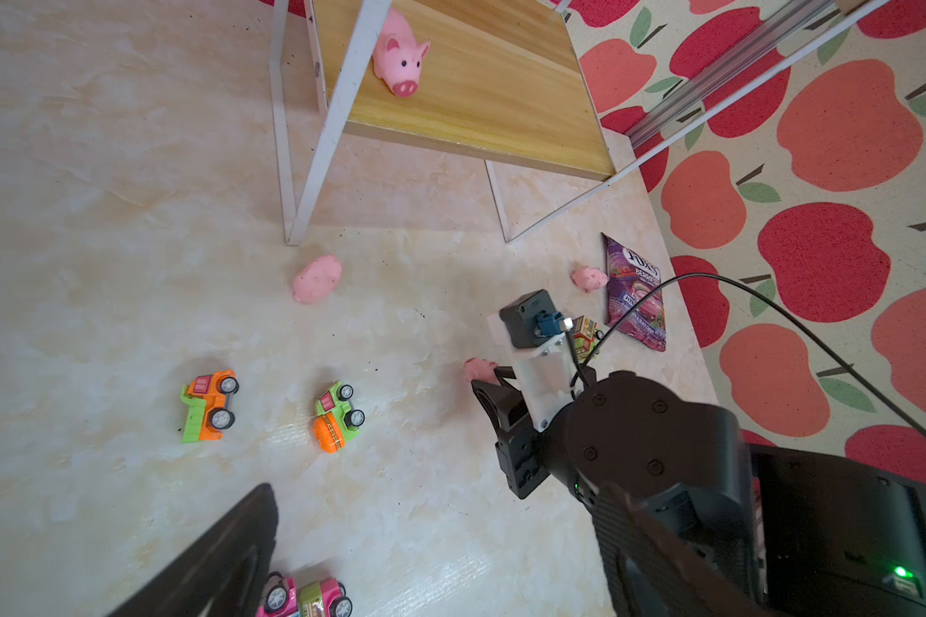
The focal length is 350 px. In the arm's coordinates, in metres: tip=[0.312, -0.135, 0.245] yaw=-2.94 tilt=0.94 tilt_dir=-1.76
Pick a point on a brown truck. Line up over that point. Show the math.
Brown truck: at (585, 330)
Going straight down, the gripper lands at: (304, 467)
Error right in the picture ~ 0.342 m
Error up in the picture ~ 0.152 m
Picture right, in the arm's axes = (cos(yaw), sin(yaw)) = (cos(-2.94), sin(-2.94)) = (-0.980, -0.200)
Picture up, in the arm's axes = (-sin(yaw), cos(yaw)) = (0.200, -0.980)
Move = error right * picture right + error up * picture up = 0.342 * (-0.980, -0.200) + 0.152 * (0.200, -0.980) = (-0.305, -0.217) m
Goal = tip + move = (0.312, -0.135) + (-0.305, -0.217) = (0.007, -0.352) m
Length of the move = sqrt((-0.305)**2 + (-0.217)**2) = 0.374 m
Lined up already (within 0.02 m)? 0.374 >= 0.02, so no
